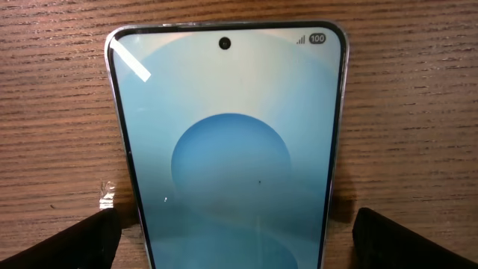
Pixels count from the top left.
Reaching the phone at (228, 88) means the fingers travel 0.1 in left, 2.0 in up and 0.2 in forward.
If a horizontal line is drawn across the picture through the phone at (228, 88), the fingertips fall below it.
